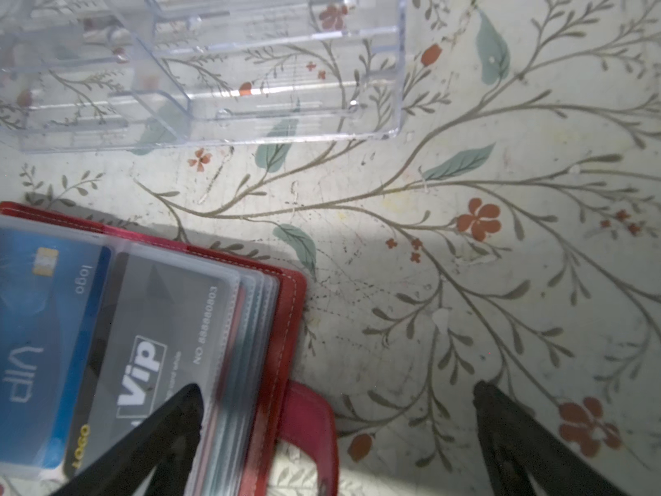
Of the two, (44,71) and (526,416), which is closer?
(526,416)

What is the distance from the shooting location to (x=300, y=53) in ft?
0.418

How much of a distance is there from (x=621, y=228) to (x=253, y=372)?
0.145m

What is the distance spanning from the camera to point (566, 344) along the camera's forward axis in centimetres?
9.7

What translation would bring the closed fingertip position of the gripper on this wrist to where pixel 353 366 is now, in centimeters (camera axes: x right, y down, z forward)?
(0.4, -0.5, 1.6)

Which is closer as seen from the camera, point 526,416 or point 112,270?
point 526,416

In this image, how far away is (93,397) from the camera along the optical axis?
0.114 metres

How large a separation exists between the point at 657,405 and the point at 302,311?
12.8 cm

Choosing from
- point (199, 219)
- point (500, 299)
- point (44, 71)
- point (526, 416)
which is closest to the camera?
point (526, 416)

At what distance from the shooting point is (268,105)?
12.8cm

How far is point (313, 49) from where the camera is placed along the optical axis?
0.126m

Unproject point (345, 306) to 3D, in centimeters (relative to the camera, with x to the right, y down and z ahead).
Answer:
(0.6, 2.2, 11.4)

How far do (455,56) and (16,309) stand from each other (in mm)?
208

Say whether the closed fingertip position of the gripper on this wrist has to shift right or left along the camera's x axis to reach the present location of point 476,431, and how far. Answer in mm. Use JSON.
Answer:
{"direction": "right", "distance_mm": 49}

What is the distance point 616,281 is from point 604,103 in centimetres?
6.3

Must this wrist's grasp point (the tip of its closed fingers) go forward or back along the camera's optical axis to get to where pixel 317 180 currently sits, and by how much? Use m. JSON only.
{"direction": "forward", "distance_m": 0.025}

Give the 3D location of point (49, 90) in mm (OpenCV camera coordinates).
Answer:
(-151, -79, 155)

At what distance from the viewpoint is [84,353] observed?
0.116m

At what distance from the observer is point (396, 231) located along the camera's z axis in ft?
0.369

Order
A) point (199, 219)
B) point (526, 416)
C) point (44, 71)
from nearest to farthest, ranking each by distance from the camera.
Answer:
point (526, 416), point (199, 219), point (44, 71)

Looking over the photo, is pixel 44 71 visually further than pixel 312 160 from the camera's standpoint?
Yes

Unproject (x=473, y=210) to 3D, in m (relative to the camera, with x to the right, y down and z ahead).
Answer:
(0.057, -0.014, 0.107)

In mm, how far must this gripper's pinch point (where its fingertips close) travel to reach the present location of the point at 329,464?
24

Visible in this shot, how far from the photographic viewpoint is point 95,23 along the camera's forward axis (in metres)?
0.152

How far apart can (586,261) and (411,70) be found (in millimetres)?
98

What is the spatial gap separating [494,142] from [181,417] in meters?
0.140

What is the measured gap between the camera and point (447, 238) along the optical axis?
0.356 ft
